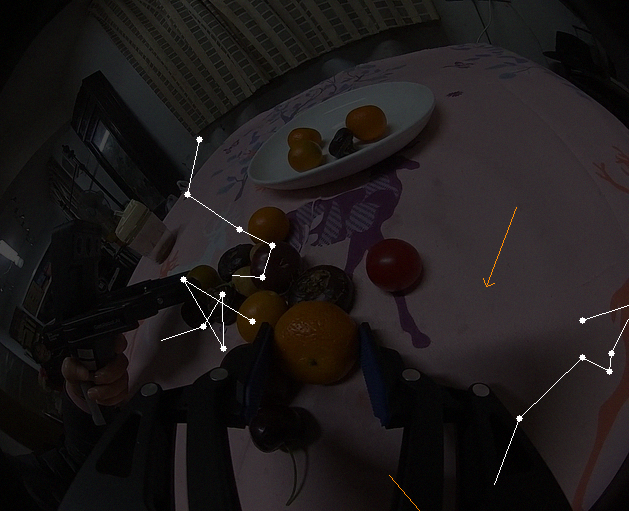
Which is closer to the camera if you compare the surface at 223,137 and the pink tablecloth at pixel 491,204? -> The pink tablecloth at pixel 491,204
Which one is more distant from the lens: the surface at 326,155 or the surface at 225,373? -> The surface at 326,155
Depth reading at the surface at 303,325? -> 10.8 cm
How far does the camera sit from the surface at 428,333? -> 11.0 cm
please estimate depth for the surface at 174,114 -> 101.9 cm
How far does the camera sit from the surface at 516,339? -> 8.1 cm
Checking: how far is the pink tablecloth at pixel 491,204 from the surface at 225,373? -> 17.5 cm
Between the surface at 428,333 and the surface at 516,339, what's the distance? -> 4.7 cm
